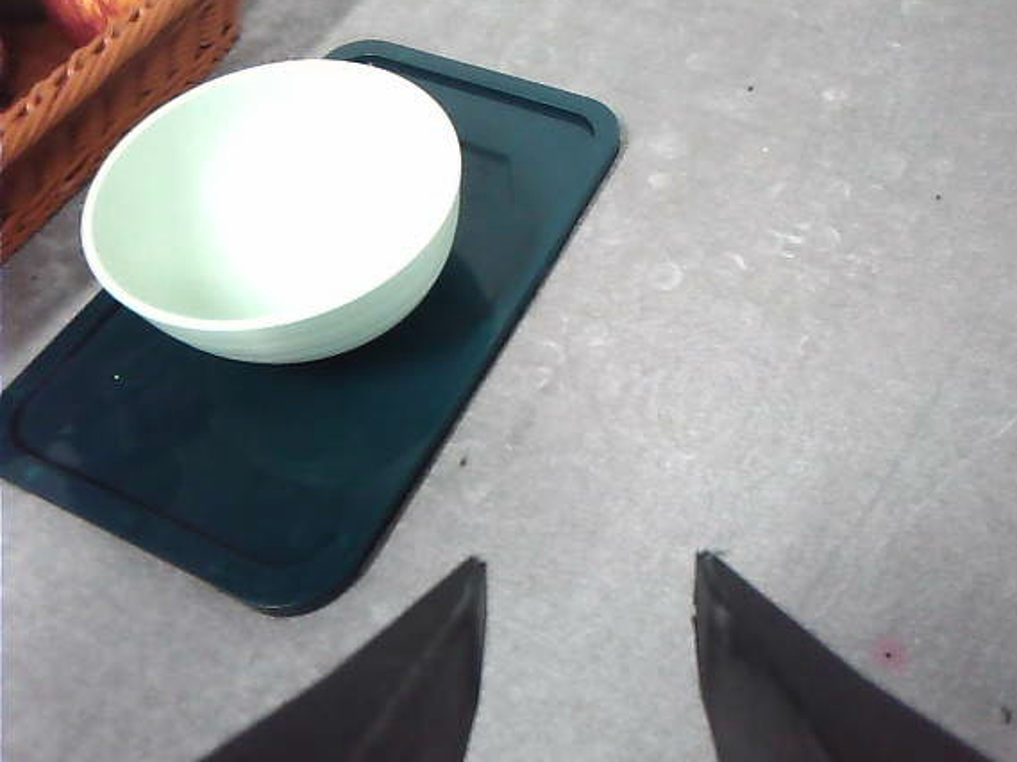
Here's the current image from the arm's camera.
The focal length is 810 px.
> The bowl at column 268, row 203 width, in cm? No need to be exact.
It's about 13 cm across.
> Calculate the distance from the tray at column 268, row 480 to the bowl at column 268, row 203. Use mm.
That's roughly 121 mm.
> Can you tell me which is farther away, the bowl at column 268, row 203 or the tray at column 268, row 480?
I'd go with the bowl.
